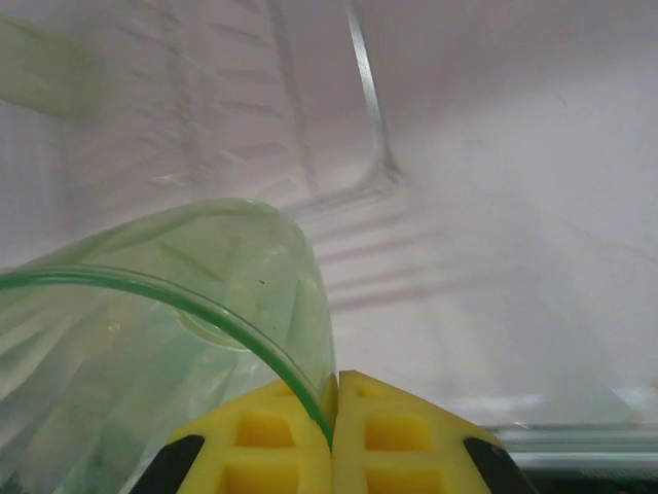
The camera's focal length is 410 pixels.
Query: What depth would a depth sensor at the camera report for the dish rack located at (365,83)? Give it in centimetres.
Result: 31.9
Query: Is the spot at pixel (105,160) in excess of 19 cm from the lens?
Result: Yes
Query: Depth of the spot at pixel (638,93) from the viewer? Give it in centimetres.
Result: 24.9
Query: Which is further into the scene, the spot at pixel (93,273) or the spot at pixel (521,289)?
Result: spot at pixel (521,289)
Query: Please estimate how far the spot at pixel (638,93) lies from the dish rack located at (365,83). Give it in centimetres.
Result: 18.1
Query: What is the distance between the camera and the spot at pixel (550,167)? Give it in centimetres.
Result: 26.9
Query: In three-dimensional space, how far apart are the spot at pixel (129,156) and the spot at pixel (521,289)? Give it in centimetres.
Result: 39.3
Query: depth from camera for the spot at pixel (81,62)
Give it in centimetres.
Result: 45.1
